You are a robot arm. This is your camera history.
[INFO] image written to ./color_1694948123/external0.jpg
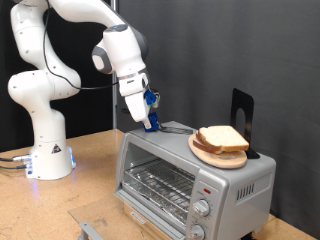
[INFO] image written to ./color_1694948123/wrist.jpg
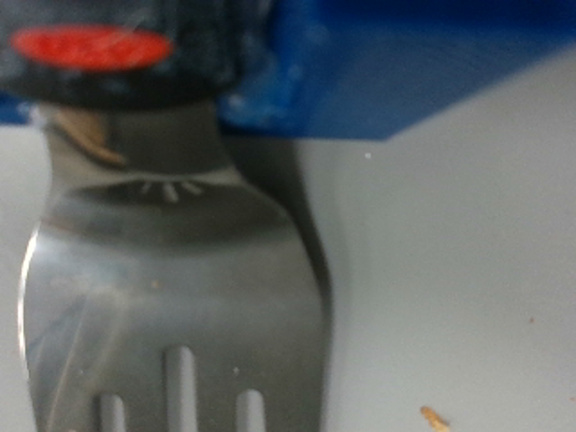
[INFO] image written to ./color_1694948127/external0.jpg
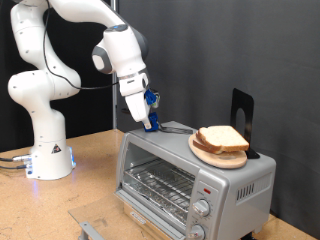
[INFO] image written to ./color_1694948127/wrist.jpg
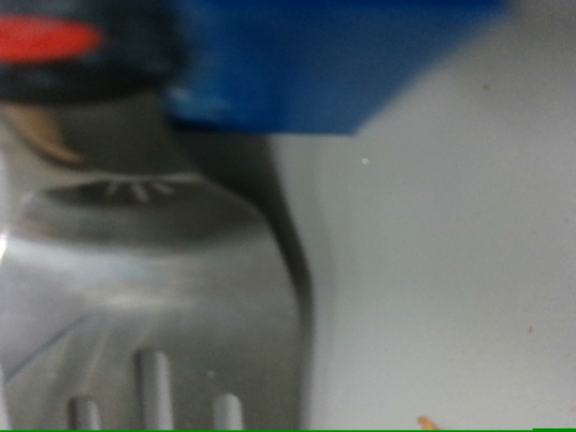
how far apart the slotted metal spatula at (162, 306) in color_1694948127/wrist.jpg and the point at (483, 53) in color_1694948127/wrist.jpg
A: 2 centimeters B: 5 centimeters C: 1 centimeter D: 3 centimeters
B
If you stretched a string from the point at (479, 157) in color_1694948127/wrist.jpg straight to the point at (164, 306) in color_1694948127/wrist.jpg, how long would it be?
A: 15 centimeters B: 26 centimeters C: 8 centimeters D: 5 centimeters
D
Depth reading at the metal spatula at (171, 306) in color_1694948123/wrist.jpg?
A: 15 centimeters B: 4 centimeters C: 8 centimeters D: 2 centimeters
C
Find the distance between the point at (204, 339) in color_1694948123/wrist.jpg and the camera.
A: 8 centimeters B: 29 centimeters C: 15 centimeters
A
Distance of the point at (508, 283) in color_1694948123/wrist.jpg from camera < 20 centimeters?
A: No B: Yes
B
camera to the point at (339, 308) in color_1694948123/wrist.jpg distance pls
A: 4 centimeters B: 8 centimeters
B
